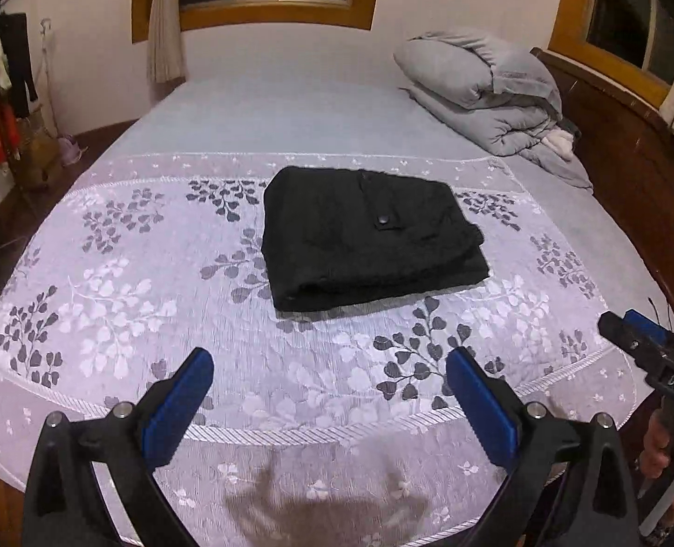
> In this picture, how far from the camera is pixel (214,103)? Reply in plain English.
It's roughly 0.894 metres from the lens.
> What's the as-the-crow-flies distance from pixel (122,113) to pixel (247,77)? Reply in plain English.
About 1.274 metres apart.
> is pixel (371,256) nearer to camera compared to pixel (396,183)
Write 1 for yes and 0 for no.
1
